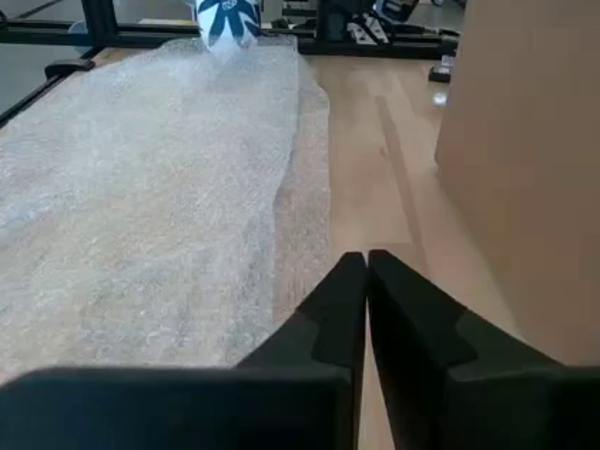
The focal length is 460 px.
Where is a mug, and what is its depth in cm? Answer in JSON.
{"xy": [228, 6], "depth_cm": 57.3}
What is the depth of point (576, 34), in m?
0.231
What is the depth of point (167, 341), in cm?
27.0
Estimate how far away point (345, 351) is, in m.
0.061
